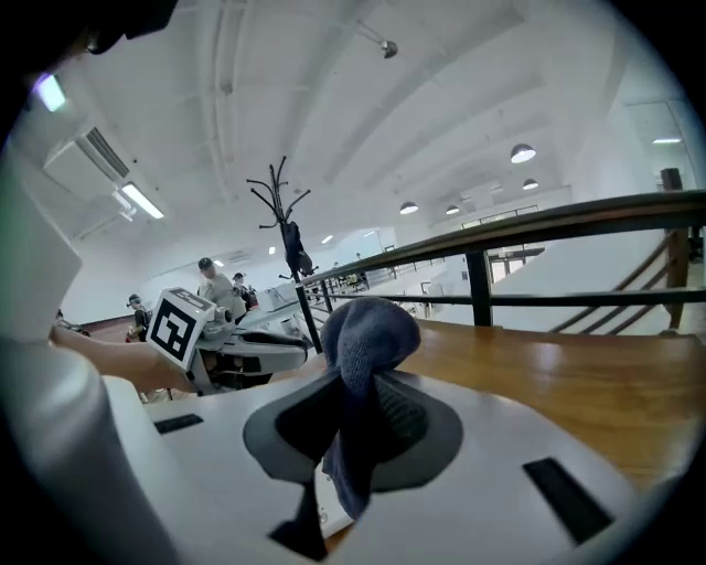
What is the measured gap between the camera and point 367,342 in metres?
0.095

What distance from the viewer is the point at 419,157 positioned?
13.944 feet

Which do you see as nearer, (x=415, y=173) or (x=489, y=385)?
(x=489, y=385)

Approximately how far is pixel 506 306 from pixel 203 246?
6.000 meters

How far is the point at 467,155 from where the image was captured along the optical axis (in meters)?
3.718

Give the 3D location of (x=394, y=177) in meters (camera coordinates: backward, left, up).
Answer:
(-5.263, -1.391, 3.840)

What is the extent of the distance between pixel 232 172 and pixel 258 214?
1.484 meters

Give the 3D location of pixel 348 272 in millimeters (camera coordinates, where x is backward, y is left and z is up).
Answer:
(-1059, 46, 82)

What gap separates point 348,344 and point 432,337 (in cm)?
46.7

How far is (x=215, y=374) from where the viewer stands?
0.153 m

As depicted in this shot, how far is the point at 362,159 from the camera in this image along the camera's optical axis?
4158 millimetres

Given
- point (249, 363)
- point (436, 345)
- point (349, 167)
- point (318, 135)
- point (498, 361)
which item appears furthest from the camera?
point (349, 167)

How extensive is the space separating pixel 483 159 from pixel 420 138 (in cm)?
209.5

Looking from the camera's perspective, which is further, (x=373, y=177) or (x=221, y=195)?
(x=373, y=177)

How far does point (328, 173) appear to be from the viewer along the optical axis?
4.459m

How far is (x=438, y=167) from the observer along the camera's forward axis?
14.982ft

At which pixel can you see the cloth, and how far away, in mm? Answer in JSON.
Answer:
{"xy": [370, 332], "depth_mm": 97}

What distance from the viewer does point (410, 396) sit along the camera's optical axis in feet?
0.215
